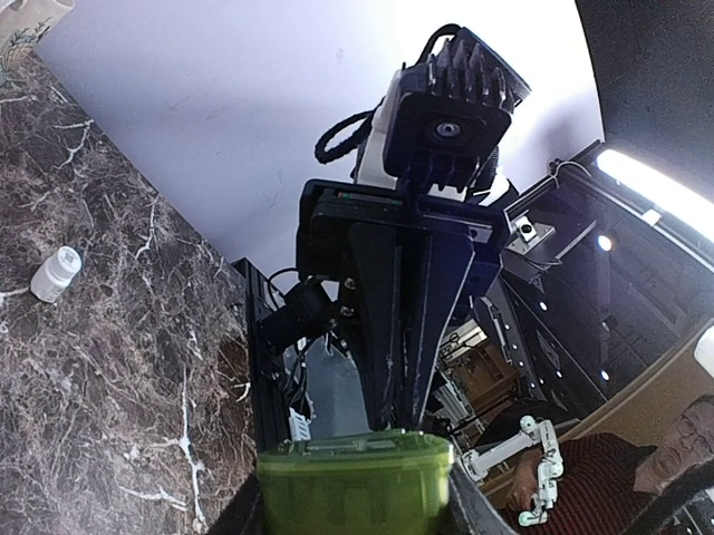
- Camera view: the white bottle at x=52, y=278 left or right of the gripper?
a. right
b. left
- b
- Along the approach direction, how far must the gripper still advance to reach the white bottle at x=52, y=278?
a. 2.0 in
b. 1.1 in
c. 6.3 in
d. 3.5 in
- c
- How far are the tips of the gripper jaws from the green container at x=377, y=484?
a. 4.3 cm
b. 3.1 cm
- b
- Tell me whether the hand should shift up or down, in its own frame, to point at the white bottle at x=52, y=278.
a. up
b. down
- b
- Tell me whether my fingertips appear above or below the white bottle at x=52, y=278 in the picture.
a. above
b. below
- b
